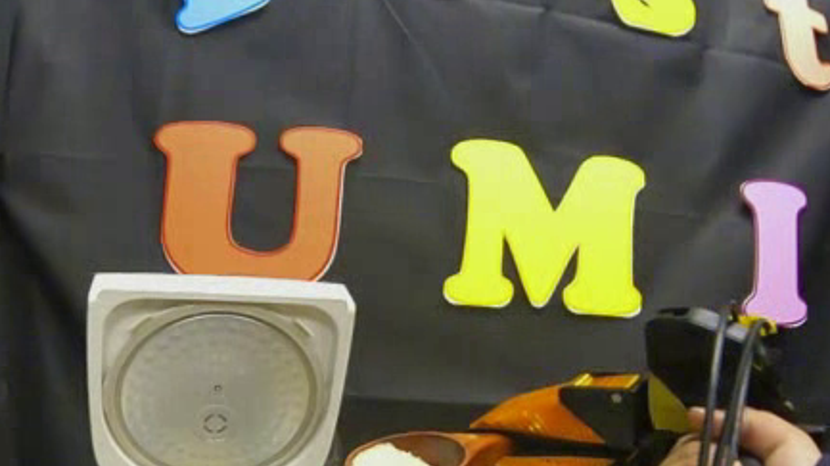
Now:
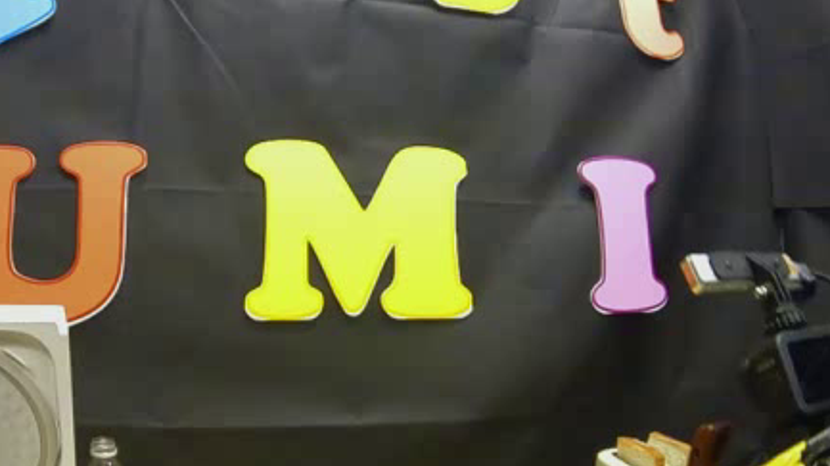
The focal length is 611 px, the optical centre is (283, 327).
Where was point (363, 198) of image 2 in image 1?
[553, 200]
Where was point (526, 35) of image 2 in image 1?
[699, 57]
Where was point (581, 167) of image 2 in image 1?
[743, 187]
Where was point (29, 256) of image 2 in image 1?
[247, 229]
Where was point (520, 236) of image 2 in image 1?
[686, 247]
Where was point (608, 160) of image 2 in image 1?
[766, 182]
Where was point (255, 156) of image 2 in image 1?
[460, 153]
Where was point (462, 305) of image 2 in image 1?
[632, 306]
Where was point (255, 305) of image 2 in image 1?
[453, 291]
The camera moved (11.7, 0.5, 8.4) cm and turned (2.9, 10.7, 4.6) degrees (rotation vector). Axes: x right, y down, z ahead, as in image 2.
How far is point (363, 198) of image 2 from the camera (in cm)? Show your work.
In image 1: (553, 200)
Lens distortion: too large to triangulate
Depth ≈ 81.7 cm
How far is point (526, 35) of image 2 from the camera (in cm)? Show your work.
In image 1: (699, 57)
Lens distortion: too large to triangulate
Depth ≈ 82.0 cm
